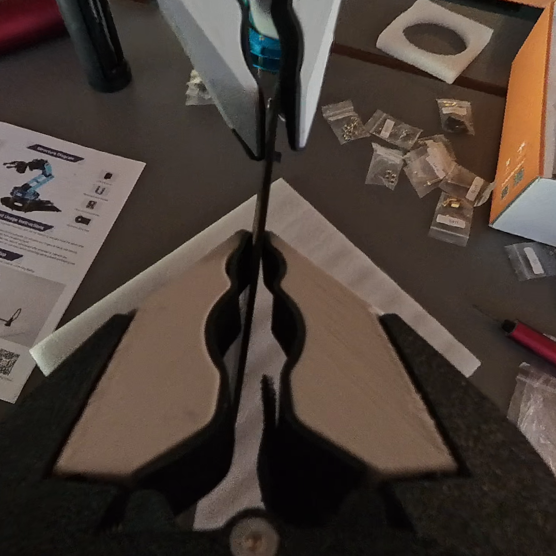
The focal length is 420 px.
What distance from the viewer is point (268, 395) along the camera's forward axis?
37.1cm

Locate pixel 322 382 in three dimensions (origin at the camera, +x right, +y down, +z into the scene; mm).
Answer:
(8, 20, 79)

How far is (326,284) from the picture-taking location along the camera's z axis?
10.5 cm

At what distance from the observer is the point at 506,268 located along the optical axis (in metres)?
0.45

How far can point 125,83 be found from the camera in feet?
1.73

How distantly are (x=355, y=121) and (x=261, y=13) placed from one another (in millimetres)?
371

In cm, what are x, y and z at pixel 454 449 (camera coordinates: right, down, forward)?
(2.8, 2.7, 6.8)

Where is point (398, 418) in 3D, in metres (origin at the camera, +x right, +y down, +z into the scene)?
(0.020, 0.024, 0.072)

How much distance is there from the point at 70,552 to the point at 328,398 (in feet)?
0.15

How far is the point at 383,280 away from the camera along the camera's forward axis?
0.43m

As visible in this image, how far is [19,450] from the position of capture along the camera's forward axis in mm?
65

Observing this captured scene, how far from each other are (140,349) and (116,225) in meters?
0.39

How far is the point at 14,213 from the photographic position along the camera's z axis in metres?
0.44

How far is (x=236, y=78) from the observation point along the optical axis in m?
0.15

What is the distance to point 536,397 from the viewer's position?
1.278 feet
